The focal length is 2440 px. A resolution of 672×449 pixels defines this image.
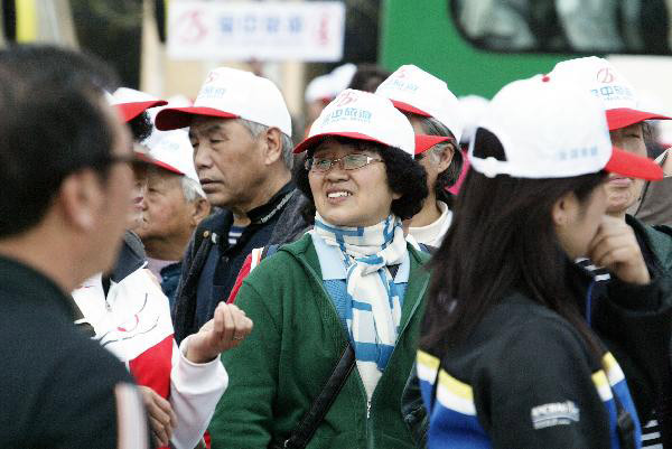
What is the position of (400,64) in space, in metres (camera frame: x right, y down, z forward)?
(0.54, -1.34, 20.42)

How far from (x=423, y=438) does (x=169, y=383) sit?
79 centimetres

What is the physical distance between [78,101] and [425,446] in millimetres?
3748

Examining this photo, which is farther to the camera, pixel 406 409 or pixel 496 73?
pixel 496 73

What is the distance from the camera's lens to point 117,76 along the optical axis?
160 inches

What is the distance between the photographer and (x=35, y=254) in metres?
3.65

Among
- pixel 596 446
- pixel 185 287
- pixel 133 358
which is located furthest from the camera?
pixel 185 287

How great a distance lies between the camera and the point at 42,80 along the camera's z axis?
3.59m

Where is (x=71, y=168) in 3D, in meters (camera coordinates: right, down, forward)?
(-0.39, -0.08, 3.57)

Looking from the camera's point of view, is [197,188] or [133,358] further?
[197,188]

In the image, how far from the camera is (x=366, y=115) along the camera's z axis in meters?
7.87

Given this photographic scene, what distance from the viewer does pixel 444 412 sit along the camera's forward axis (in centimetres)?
511

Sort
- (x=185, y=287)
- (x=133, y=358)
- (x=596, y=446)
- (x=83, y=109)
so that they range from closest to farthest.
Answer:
1. (x=83, y=109)
2. (x=596, y=446)
3. (x=133, y=358)
4. (x=185, y=287)

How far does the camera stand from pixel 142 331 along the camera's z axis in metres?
6.95

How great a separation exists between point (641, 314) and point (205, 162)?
464 centimetres

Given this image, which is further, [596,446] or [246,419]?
[246,419]

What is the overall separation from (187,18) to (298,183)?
51.3 ft

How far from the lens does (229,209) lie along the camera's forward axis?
10.1 m

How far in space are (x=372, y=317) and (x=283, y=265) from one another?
0.31 meters

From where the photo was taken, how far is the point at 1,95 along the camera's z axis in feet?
11.6

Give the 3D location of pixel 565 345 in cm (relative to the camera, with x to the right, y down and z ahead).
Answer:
(46, 24, 486)

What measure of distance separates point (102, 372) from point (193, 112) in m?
6.28

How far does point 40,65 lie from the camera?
3654 mm
